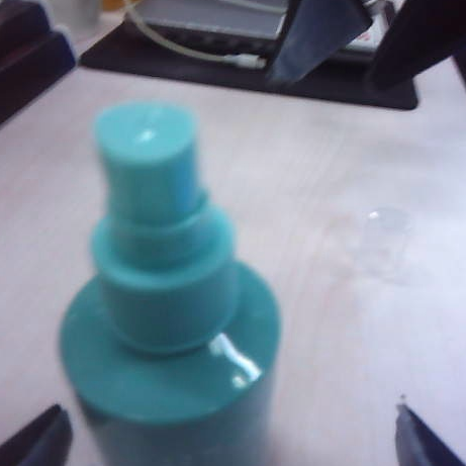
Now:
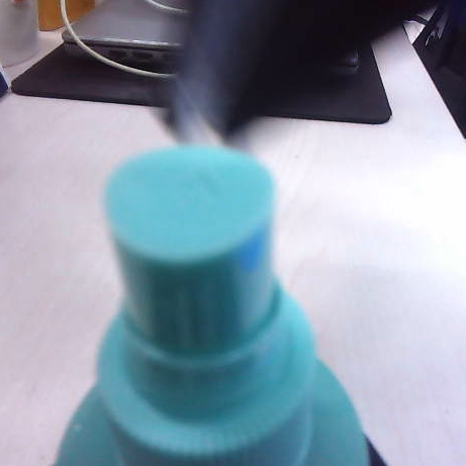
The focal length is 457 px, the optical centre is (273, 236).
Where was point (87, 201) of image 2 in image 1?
hidden
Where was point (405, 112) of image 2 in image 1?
[432, 101]
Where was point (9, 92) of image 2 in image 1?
[78, 65]
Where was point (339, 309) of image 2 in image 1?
[362, 260]
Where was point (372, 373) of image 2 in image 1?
[386, 309]
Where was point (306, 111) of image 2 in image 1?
[341, 95]
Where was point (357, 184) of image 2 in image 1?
[383, 161]
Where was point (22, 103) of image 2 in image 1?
[89, 75]
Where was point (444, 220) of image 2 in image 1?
[458, 196]
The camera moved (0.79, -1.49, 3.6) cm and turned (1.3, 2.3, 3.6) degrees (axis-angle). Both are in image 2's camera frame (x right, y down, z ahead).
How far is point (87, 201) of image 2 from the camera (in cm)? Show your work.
Match in image 1: hidden, so can't triangulate
Estimated depth ≈ 22.5 cm
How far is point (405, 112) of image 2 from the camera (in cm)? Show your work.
Match in image 1: (432, 101)
Lens distortion: small
Corrected for the turn = (432, 101) rotated by (-1.3, -2.3, -3.6) degrees = (403, 105)
Shift in y = 105 − 112 = -7 px, too small to triangulate
Estimated depth ≈ 32.1 cm
